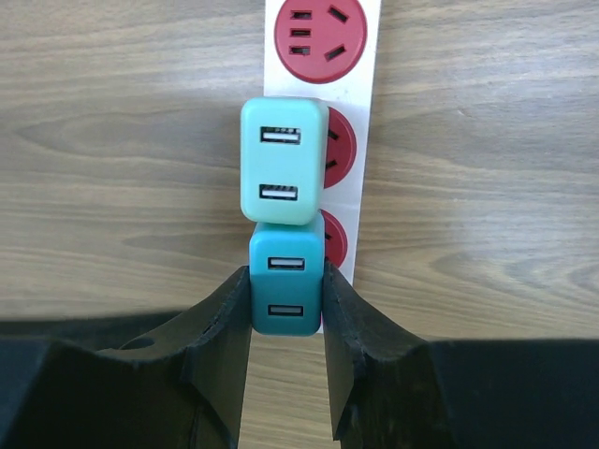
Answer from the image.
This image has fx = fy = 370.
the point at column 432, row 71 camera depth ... 167 mm
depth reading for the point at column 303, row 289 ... 128 mm
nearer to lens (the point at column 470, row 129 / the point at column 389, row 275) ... The point at column 470, row 129
